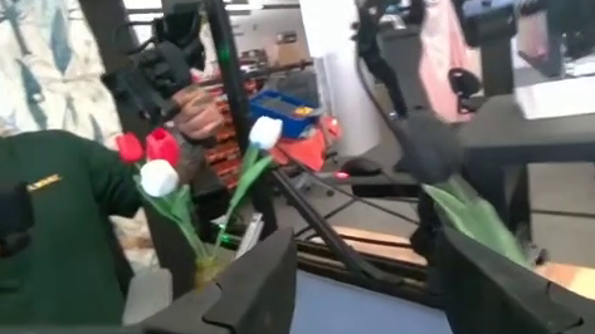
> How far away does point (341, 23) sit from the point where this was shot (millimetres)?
4255mm
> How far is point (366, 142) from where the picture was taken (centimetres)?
444cm
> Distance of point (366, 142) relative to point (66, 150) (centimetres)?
389cm
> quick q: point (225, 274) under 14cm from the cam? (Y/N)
Y
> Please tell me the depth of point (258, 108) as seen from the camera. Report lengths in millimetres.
3468mm
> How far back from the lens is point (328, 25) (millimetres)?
4246mm
